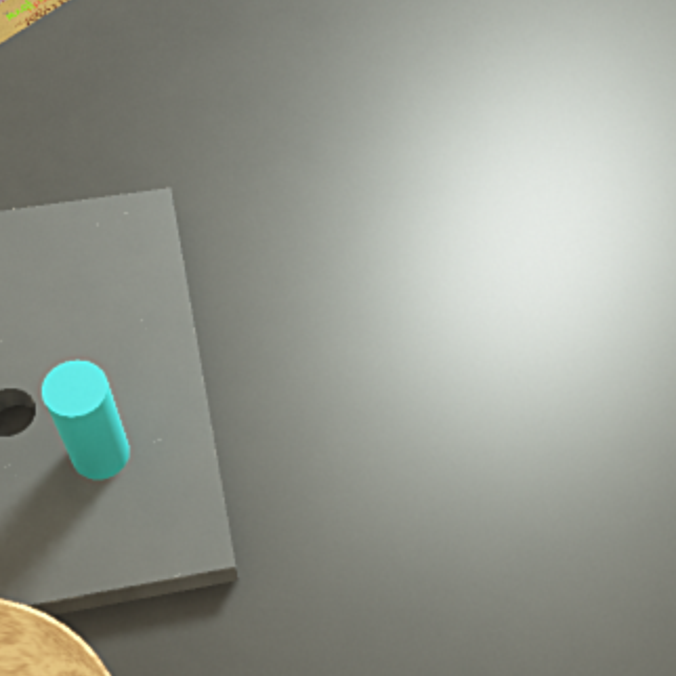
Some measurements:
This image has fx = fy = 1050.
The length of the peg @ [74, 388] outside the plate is 54 millimetres.
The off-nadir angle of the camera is 33 deg.
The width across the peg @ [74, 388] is 23 millimetres.
